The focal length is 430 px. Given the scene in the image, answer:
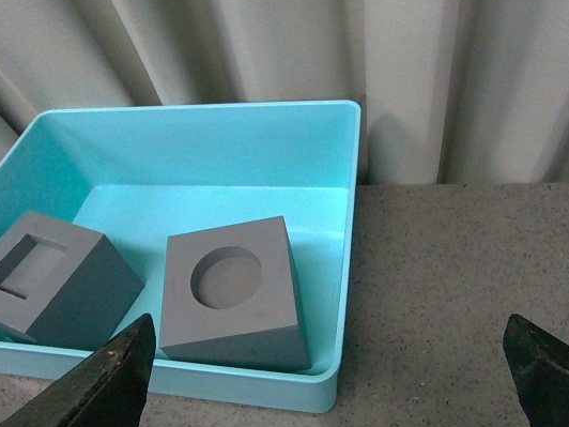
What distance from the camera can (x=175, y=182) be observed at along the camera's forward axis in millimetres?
470

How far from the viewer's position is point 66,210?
45.7 centimetres

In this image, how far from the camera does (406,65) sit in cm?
33.4

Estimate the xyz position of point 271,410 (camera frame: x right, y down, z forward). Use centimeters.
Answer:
(-1.0, 14.5, 30.6)

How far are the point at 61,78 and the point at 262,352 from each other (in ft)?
1.004

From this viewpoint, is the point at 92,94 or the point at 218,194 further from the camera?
the point at 218,194

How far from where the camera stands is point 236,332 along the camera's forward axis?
0.262 m

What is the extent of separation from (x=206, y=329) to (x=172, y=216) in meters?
0.204

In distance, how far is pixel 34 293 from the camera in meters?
0.305

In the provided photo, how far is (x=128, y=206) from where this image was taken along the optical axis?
0.466 m

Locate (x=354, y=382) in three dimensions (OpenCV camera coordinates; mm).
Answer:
(52, 125, 310)

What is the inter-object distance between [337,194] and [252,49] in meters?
0.159

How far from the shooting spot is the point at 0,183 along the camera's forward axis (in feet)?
1.250

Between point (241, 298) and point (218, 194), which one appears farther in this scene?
point (218, 194)

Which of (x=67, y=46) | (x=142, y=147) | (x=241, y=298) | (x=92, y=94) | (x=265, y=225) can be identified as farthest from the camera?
(x=142, y=147)

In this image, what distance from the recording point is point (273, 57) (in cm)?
35.9

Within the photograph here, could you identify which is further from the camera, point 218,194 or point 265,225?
point 218,194

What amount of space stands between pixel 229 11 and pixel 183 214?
0.667 ft

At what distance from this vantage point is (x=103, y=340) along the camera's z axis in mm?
355

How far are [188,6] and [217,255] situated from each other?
0.722 feet

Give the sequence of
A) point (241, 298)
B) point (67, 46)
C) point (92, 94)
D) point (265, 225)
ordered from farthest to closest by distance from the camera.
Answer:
point (92, 94)
point (67, 46)
point (265, 225)
point (241, 298)

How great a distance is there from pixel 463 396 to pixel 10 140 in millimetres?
505

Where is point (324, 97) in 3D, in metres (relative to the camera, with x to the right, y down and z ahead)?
(0.037, -0.107, 0.398)
